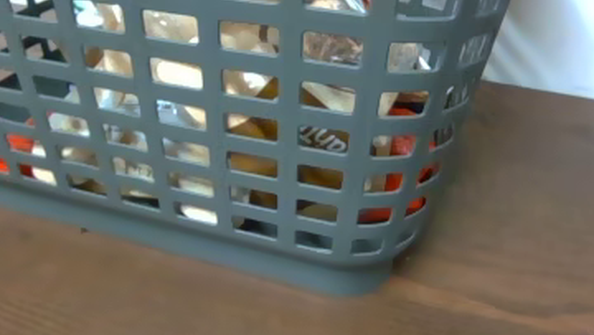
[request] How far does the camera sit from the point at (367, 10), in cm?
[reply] 20.6 centimeters or so.
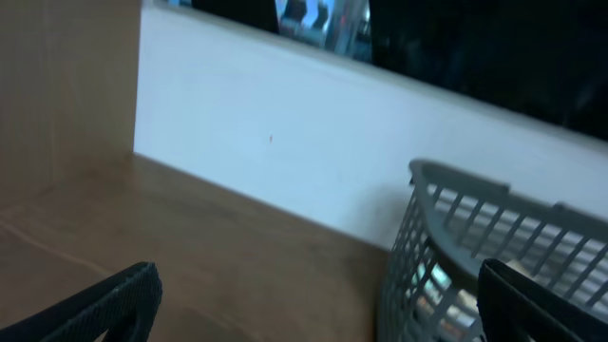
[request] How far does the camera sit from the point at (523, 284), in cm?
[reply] 7.0 centimeters or so.
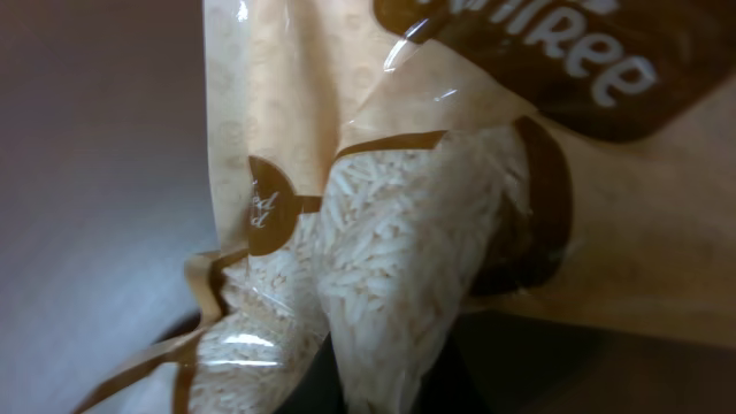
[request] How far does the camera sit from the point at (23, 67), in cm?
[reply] 10.9 centimeters or so.
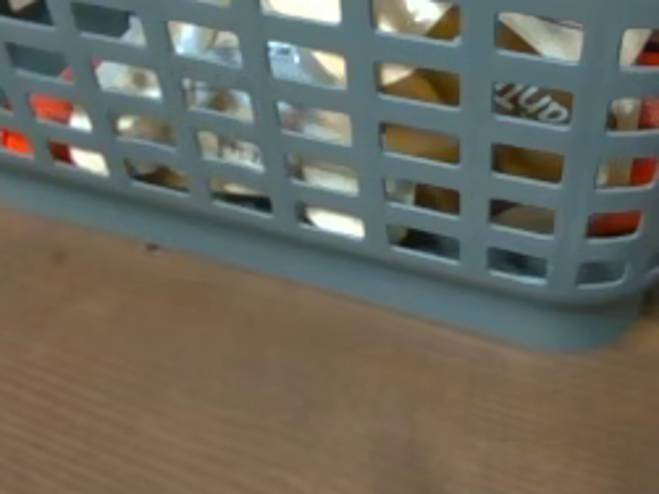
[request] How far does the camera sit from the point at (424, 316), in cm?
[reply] 34.1 centimeters or so.
